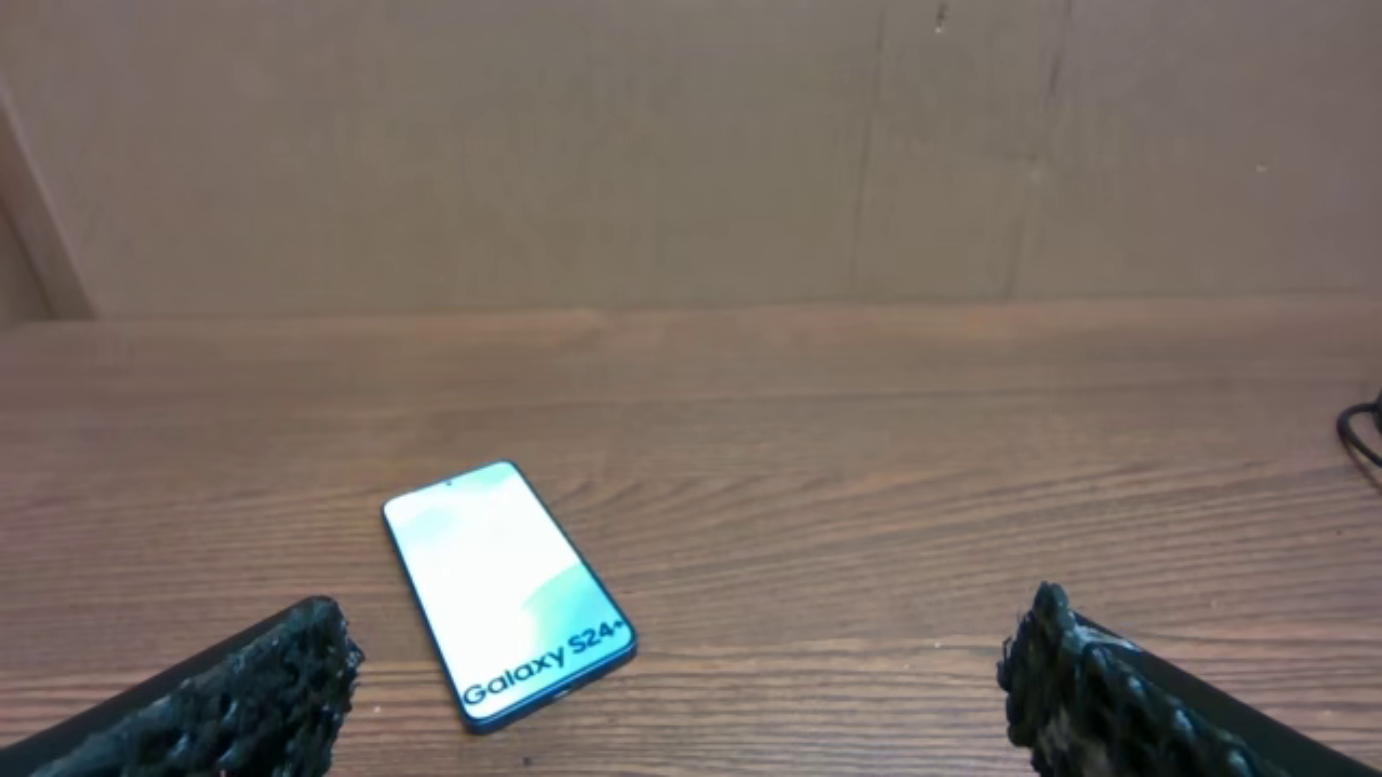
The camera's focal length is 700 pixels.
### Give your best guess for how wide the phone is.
2.9 inches

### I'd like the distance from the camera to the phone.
11.8 inches

